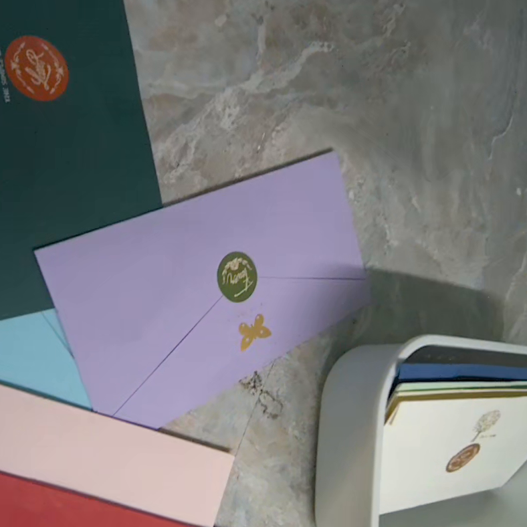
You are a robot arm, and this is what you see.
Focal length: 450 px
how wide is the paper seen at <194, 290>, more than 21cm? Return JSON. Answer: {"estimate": false}
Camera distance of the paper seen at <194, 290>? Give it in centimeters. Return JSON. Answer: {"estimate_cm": 27.1}
